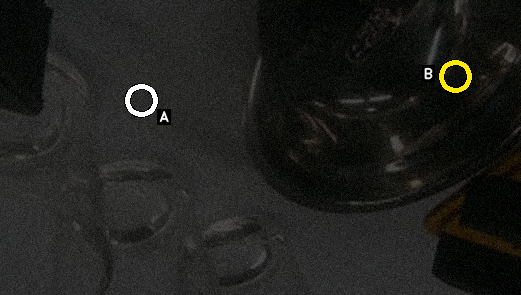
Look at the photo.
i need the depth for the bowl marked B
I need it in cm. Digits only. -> 22.8
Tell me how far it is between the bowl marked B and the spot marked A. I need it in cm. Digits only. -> 14.2
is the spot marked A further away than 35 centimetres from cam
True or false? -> false
